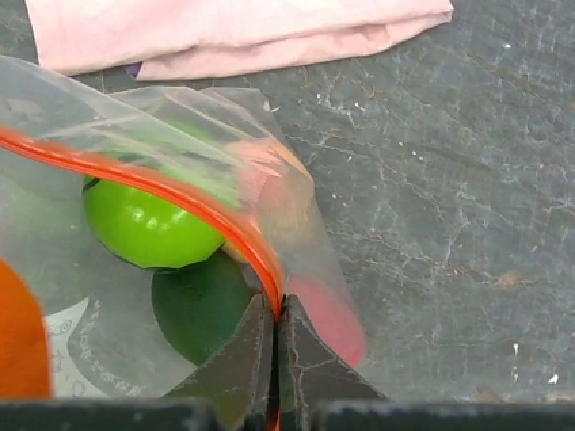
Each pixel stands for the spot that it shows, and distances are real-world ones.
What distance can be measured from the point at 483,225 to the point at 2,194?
1.196 ft

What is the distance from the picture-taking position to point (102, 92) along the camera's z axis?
1.211 ft

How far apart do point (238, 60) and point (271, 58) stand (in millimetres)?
25

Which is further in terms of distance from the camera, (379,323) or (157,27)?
(379,323)

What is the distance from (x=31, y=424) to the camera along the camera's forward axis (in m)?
0.03

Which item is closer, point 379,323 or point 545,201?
point 379,323

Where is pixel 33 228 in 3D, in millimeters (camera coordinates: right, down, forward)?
(-171, 9, 353)

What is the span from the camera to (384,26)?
0.41 m

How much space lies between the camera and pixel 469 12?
1.483 ft

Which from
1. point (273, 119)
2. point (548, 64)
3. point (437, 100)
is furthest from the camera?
point (548, 64)

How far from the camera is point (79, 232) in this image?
1.181 ft

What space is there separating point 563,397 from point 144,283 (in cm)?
36.3

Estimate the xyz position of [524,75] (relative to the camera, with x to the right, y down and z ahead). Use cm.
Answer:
(20.4, -12.1, 46.1)

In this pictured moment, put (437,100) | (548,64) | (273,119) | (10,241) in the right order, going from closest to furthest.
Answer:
(10,241), (273,119), (437,100), (548,64)

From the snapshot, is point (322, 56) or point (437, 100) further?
point (437, 100)

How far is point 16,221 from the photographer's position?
0.35 m

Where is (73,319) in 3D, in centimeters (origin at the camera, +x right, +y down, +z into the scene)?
(-14.5, 7.1, 35.4)

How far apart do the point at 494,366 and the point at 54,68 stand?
15.87 inches

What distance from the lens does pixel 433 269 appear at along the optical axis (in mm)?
425

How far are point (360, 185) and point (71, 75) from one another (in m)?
0.22

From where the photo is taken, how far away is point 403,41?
43.4 centimetres

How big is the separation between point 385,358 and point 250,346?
328 millimetres

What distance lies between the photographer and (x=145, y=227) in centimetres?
26.0
